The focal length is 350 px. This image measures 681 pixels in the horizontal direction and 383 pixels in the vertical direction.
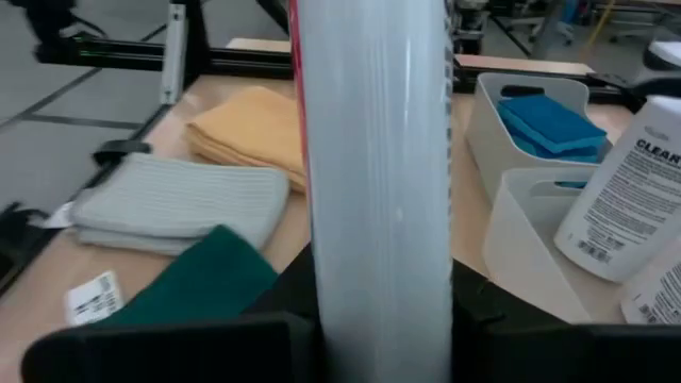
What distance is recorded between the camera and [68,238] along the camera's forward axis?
310mm

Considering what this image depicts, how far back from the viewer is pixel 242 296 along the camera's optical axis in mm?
254

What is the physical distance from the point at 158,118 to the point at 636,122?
0.523m

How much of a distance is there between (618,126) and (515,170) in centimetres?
37.9

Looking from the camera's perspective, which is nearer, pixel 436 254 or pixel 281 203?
pixel 436 254

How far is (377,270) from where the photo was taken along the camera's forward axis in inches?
2.29

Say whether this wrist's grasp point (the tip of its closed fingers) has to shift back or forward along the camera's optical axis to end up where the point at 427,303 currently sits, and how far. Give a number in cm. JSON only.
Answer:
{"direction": "back", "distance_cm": 4.9}

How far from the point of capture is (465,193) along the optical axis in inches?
15.29

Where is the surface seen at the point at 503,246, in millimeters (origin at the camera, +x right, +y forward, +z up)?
(130, 276, -42)

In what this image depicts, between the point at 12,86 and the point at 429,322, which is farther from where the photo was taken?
the point at 12,86

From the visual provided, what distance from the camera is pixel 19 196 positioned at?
150.6 centimetres

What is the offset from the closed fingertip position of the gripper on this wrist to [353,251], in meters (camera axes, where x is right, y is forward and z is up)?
(-0.008, -0.050, 0.009)

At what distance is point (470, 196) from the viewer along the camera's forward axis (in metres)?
0.384

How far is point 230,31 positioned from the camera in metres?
2.998

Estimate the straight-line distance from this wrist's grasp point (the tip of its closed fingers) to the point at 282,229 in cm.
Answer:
23.4

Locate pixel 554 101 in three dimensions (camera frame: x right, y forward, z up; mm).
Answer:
(257, 412, 112)

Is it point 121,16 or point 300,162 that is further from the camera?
point 121,16

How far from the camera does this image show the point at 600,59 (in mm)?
3040

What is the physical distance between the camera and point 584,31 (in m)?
3.568

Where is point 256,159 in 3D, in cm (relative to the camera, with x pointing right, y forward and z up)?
(-9.2, 37.6, 3.9)

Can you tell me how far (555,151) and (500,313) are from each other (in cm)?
35.3

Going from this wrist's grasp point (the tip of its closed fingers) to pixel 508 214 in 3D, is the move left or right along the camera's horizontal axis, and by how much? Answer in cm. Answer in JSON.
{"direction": "right", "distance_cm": 11.8}

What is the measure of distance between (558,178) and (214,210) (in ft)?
1.008

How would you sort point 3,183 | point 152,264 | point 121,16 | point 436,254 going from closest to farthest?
point 436,254 < point 152,264 < point 3,183 < point 121,16

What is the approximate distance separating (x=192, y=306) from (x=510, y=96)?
1.459 feet

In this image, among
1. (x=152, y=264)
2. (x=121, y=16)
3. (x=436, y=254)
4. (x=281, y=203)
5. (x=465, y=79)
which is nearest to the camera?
(x=436, y=254)

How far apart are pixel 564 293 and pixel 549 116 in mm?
261
